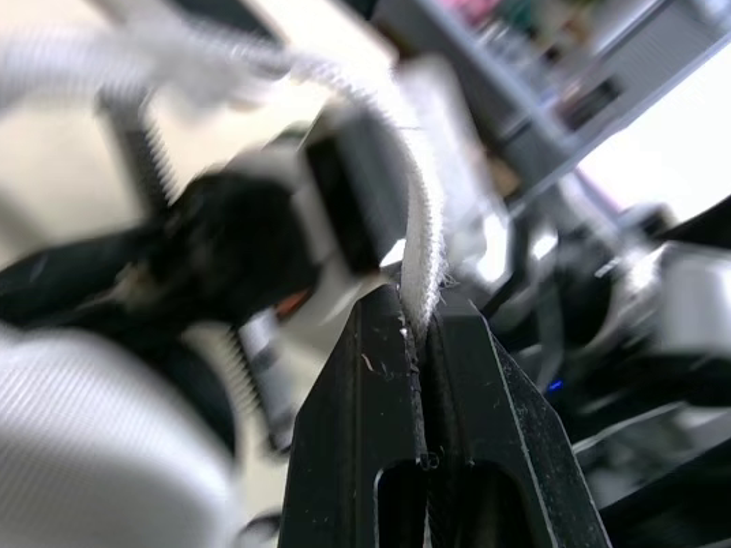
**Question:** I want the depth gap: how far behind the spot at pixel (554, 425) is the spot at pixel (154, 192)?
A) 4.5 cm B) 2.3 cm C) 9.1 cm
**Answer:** C

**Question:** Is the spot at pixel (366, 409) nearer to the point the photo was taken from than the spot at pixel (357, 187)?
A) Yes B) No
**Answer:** A

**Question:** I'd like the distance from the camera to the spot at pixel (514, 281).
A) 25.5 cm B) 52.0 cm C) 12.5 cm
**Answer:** A

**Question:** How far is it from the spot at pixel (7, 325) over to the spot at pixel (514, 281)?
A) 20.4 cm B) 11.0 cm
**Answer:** A

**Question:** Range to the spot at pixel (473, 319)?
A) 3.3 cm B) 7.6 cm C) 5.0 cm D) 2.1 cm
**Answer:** B

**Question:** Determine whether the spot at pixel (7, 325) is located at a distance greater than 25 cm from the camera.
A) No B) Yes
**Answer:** A

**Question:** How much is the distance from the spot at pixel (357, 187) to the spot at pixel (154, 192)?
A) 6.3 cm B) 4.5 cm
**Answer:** A

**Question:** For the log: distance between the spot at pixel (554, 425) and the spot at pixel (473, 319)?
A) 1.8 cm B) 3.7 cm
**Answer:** A

